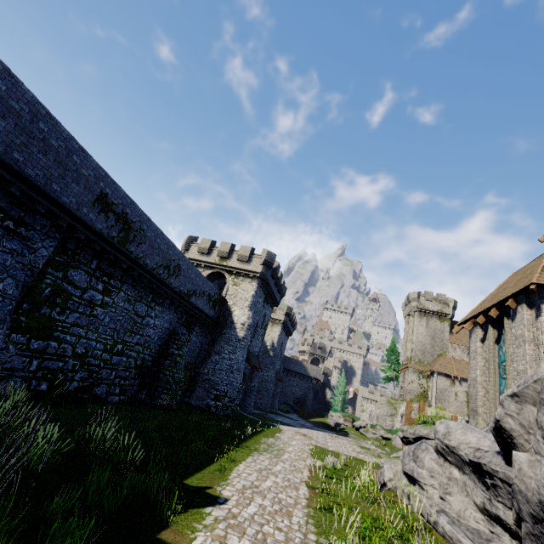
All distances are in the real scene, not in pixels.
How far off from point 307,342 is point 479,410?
55614mm

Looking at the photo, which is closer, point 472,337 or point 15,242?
point 15,242

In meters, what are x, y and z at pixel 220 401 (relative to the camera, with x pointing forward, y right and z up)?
(24.75, -4.68, -11.79)

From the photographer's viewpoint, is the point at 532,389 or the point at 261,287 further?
the point at 261,287

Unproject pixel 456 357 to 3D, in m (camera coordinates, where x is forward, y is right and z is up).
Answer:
(47.59, 32.20, -14.95)

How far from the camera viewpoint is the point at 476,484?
347 inches

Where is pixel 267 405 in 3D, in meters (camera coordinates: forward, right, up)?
(42.72, -0.73, -21.03)

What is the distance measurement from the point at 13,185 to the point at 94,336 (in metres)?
8.10

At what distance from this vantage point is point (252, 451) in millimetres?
14375

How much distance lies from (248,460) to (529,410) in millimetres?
11053

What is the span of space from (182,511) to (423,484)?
9559 mm

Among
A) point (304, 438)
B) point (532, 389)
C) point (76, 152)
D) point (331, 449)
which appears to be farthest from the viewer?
point (304, 438)

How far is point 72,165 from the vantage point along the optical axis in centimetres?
1123

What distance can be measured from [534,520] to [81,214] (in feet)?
58.3

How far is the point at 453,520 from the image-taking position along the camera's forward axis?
8.52 meters

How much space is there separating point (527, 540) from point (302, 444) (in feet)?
51.1

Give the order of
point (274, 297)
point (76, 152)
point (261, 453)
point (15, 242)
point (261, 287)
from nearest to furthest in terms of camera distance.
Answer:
point (15, 242), point (76, 152), point (261, 453), point (261, 287), point (274, 297)

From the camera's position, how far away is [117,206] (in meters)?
13.7

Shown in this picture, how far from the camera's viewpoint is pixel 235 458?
12.6m

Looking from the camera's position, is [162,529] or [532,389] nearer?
[162,529]

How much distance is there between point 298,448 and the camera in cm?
1881

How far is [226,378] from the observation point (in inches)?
1001

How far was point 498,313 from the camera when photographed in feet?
43.5
